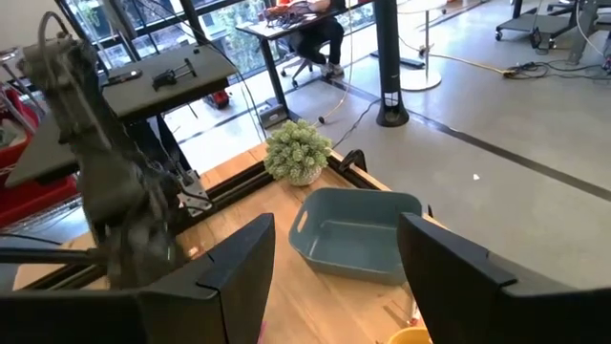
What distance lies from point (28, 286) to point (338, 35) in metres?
2.989

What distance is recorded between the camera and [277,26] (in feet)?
7.604

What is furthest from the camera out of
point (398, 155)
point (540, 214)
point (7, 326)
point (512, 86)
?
point (512, 86)

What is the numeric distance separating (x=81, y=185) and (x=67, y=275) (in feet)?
1.378

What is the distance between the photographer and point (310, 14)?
7.786ft

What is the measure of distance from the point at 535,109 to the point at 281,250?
7.787 feet

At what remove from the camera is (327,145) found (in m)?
0.676

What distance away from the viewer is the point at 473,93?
251.9 cm

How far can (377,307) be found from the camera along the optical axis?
0.467 meters

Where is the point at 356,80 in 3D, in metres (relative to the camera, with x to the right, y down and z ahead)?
(0.454, -0.935, 3.147)

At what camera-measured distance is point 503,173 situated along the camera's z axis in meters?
1.775

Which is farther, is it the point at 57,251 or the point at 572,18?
the point at 572,18

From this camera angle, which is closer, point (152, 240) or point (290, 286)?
point (152, 240)

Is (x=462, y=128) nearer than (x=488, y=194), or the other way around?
(x=488, y=194)

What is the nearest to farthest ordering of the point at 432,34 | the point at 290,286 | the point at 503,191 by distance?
the point at 290,286 → the point at 503,191 → the point at 432,34

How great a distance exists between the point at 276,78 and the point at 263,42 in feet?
1.240

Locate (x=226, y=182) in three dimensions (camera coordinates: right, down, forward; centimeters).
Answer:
(-20.9, 2.5, 76.1)

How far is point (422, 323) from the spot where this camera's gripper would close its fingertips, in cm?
40.5

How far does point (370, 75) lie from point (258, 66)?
131.1 cm

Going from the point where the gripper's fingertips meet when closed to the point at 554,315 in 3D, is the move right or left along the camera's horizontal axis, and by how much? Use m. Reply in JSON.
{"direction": "right", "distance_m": 0.026}

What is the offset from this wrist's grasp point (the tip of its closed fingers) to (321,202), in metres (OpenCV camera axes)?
(0.007, 0.036, 0.475)

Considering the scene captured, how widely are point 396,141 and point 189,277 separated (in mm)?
2267

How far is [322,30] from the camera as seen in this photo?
2942 mm

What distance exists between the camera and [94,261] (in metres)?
0.612

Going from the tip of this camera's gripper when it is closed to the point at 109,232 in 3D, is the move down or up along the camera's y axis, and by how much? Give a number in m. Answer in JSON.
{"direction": "down", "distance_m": 0.049}

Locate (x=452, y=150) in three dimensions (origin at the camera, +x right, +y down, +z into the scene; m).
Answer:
(0.924, -0.146, 2.024)

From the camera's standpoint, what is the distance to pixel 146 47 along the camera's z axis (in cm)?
313.3
